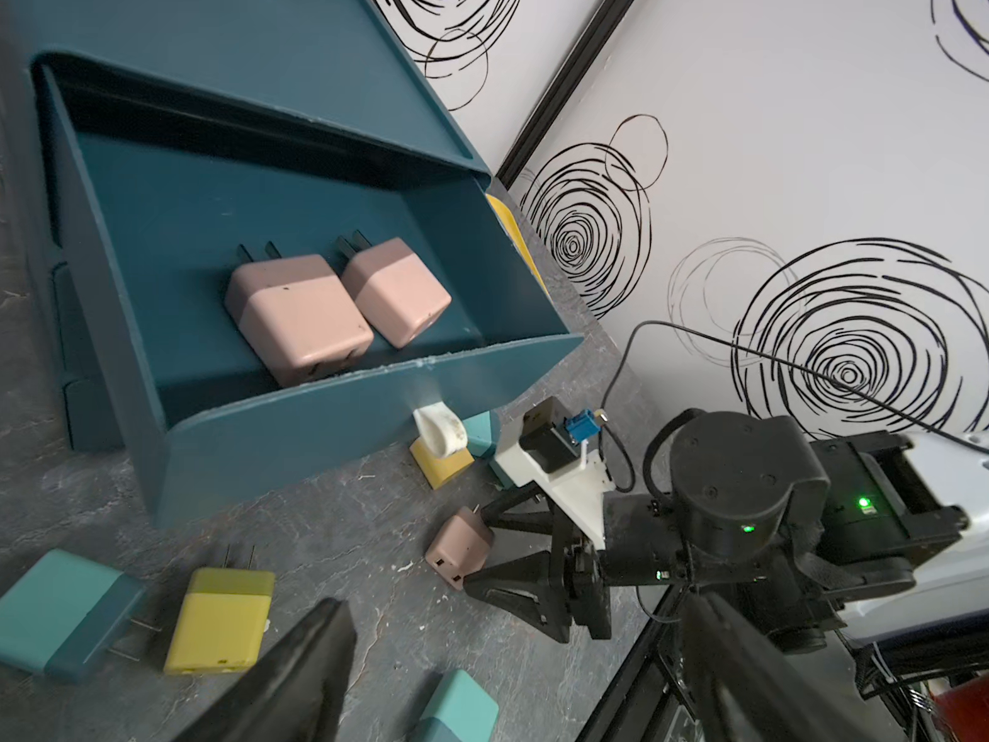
Test item: indicate whether the dusty pink cube-shaped plug near [288, 303] is located left or right of the gripper. Reply in plain English. It's left for the dusty pink cube-shaped plug near [288, 303].
L/R offset to the drawer near [183, 174] from the tips? Reply in plain English. 0.158 metres left, approximately.
How far forward, along the gripper's axis, is the dusty pink cube-shaped plug near [288, 303] from the tips of the jaws? Reply in plain English. 0.103 metres ahead.
